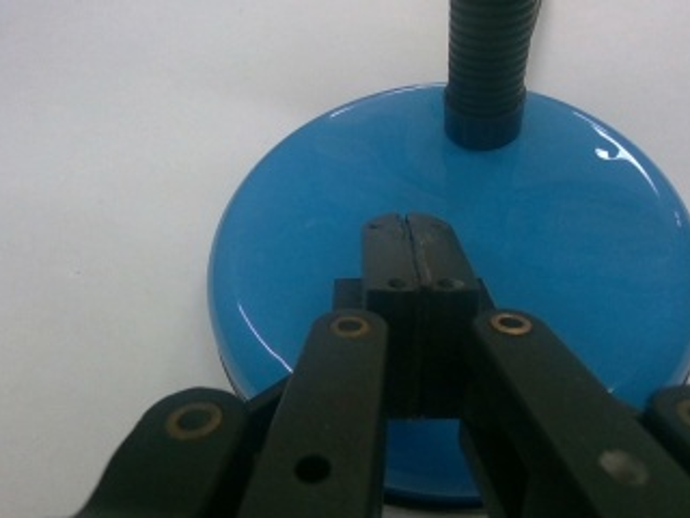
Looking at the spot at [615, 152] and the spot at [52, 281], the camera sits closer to the spot at [615, 152].
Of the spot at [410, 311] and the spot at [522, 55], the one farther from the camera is the spot at [522, 55].
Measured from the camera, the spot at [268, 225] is 13.8 centimeters away.
